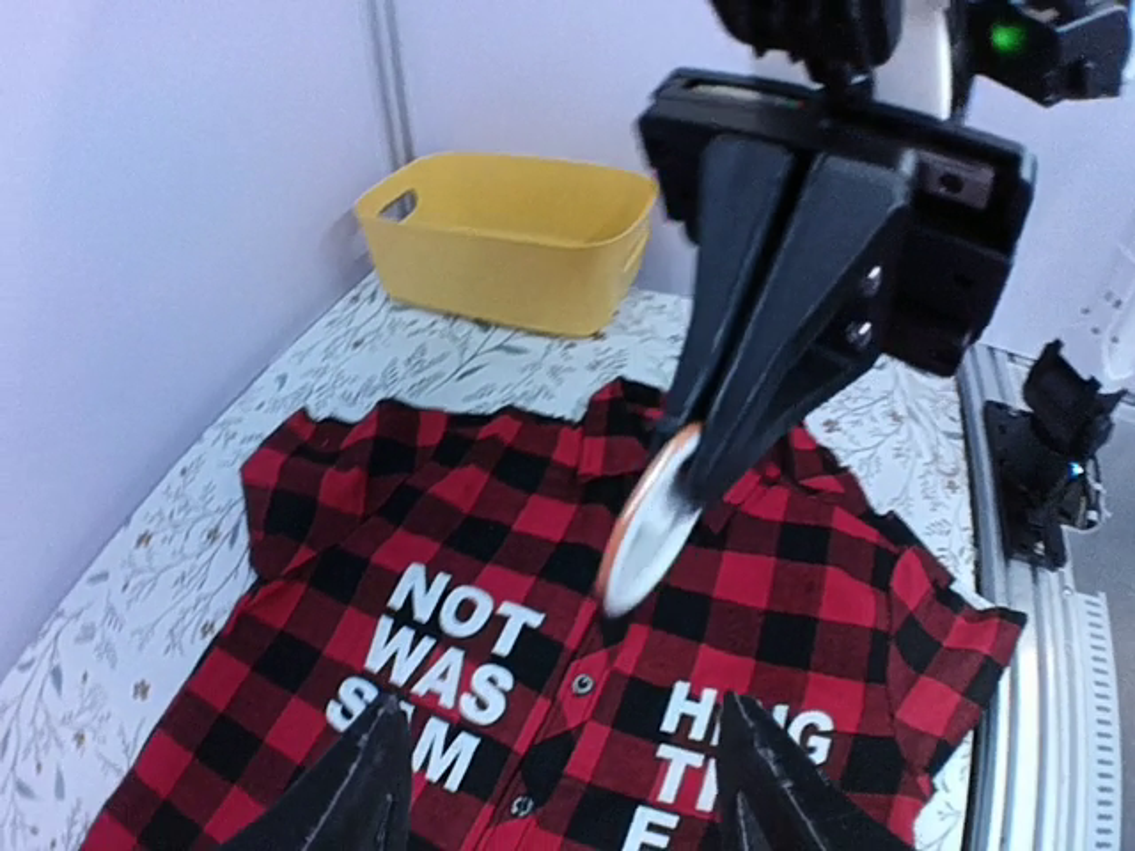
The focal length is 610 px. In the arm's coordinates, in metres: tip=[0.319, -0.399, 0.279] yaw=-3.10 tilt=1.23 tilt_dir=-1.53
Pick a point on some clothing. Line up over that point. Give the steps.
Clothing: pixel (428, 541)
Going straight down, the gripper lands at: (566, 848)
Error right in the image ≈ -0.101 m
Error up in the image ≈ 0.212 m
Image right, in the arm's axes = (cos(yaw), sin(yaw)) = (cos(-3.10), sin(-3.10)) = (-0.999, -0.042)
Image up, in the arm's axes = (-sin(yaw), cos(yaw)) = (0.042, -0.999)
Move = error right × image right + error up × image up = -0.101 × (-0.999, -0.042) + 0.212 × (0.042, -0.999) = (0.110, -0.208) m
New position = tip + move = (0.319, -0.399) + (0.110, -0.208) = (0.429, -0.607) m
Length of the move = √(0.110² + (-0.208)²) = 0.235 m
Lined up before moving (within 0.02 m)? 0.235 ≥ 0.02, so no
